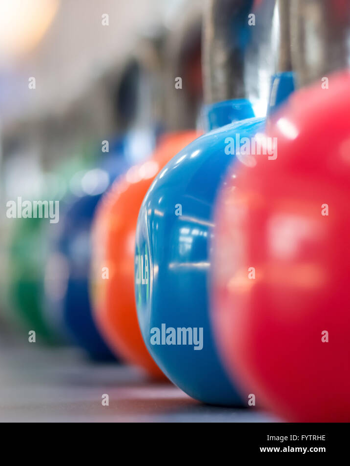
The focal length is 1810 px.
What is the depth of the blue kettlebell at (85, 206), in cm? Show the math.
Edges: (128, 61), (104, 364)
Actual size ≈ 19.0 cm
Apparent size = √((128 - 104)² + (364 - 61)²) = 304 px
Depth = focal length · actual size / apparent size = 1810 · 19.0 / 304 = 113.1 cm
